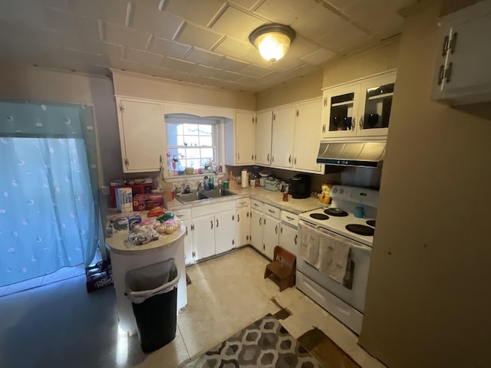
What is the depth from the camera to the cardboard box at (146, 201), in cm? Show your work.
Edge pixels: (132, 203), (163, 200)
Real size across the view ≈ 37.7 cm
Size in pixels = √((163 - 132)² + (203 - 200)²) = 31 px
Focal length ≈ 200 px
Distance = focal length × real size / size in pixels = 200 × 37.7 / 31 = 243.2 cm
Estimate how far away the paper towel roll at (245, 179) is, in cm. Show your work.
Edge pixels: (244, 169), (244, 188)
Real size across the view ≈ 33.6 cm
Size in pixels = 188 - 169 = 19 px
Distance = focal length × real size / size in pixels = 200 × 33.6 / 19 = 353.7 cm
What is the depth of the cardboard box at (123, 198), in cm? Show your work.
Edge pixels: (123, 187), (125, 213)
Real size across the view ≈ 29.5 cm
Size in pixels = √((125 - 123)² + (213 - 187)²) = 26 px
Distance = focal length × real size / size in pixels = 200 × 29.5 / 26 = 226.9 cm
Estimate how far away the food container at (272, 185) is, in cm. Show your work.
Edge pixels: (264, 185), (279, 185)
Real size across the view ≈ 25.5 cm
Size in pixels = 279 - 264 = 15 px
Distance = focal length × real size / size in pixels = 200 × 25.5 / 15 = 340.0 cm
